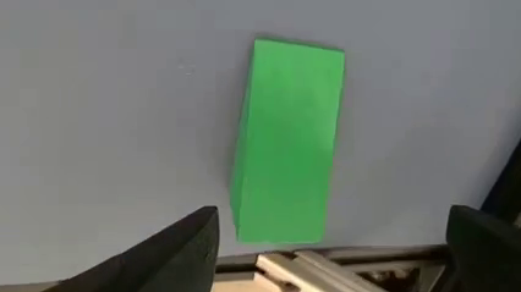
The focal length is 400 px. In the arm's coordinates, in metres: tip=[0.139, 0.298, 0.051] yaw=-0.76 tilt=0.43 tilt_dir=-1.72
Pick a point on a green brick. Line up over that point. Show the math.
Green brick: pixel (289, 141)
Going straight down, the gripper lands at: (296, 132)
Gap right in the image ≈ -0.003 m
Gap up in the image ≈ -0.004 m
Image right, in the arm's axes = (cos(yaw), sin(yaw)) = (cos(-0.76), sin(-0.76)) = (0.725, -0.689)
Image up, in the arm's axes = (-sin(yaw), cos(yaw)) = (0.689, 0.725)
Move = gap right × image right + gap up × image up = -0.003 × (0.725, -0.689) + (-0.004) × (0.689, 0.725) = (-0.005, -0.001) m
Target = tip + move = (0.139, 0.298) + (-0.005, -0.001) = (0.134, 0.297) m
Distance to move = √((-0.005)² + (-0.001)²) = 0.005 m
Lined up to begin with (within 0.02 m)? 0.005 < 0.02, so yes
